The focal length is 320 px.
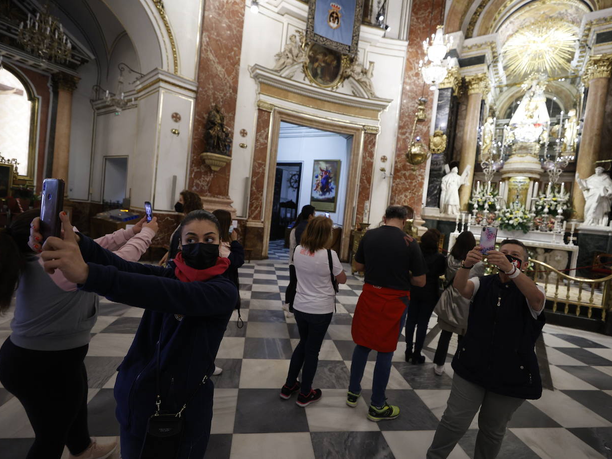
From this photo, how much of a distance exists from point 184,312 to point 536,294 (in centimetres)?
169

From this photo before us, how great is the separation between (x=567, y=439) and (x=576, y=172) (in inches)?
394

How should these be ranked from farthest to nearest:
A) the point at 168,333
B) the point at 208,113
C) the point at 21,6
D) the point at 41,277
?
the point at 21,6
the point at 208,113
the point at 41,277
the point at 168,333

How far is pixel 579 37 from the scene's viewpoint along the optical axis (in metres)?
10.9

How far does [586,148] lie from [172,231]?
12.1 m

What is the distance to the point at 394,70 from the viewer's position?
1083 cm

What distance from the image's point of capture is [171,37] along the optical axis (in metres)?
7.64

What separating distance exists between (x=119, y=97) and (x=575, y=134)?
47.0 feet

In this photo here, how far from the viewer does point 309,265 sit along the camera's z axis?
2680 millimetres

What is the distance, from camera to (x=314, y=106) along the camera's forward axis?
33.2 feet

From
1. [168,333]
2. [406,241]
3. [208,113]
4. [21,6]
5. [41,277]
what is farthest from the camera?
[21,6]

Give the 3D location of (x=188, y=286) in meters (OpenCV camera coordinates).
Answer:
(-0.40, 0.20, 1.12)

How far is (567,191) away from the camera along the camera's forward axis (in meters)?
10.6

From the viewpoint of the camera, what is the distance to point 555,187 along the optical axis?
9.95 metres

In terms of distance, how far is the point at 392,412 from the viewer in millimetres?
2572

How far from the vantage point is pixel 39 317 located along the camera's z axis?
148 centimetres

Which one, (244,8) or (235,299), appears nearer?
(235,299)

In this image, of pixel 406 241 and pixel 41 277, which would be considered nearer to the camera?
pixel 41 277

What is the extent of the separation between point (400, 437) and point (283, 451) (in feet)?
2.87

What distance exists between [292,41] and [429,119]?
5.13 m

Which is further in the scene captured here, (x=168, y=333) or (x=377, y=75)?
(x=377, y=75)

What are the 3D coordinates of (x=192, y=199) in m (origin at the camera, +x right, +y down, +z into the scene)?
(-1.16, -0.31, 3.31)

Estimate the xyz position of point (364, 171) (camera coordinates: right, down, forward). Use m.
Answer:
(2.00, -1.95, 10.73)
